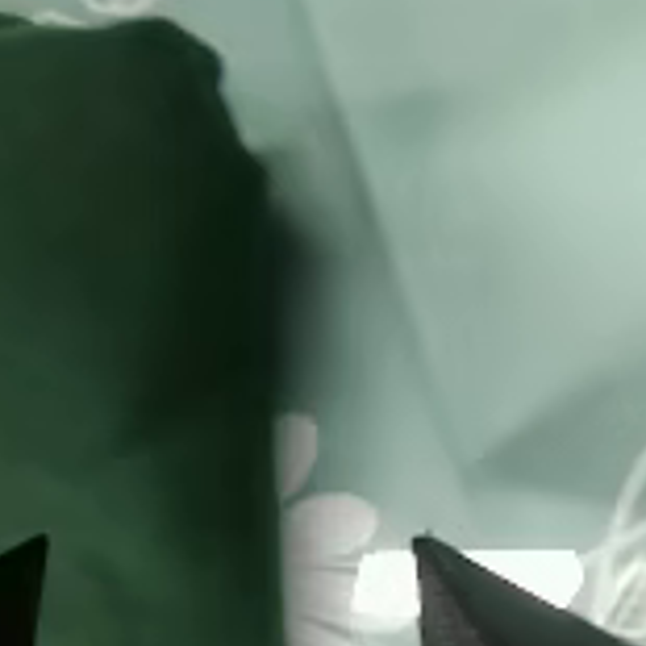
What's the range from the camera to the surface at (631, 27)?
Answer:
I'd estimate 13.7 centimeters.
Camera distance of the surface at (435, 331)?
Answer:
The surface at (435, 331) sits about 17.4 centimeters away.
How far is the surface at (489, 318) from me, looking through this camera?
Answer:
16.6 centimeters, roughly.
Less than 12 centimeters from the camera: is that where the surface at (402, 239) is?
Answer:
No
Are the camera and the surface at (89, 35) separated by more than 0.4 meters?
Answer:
No
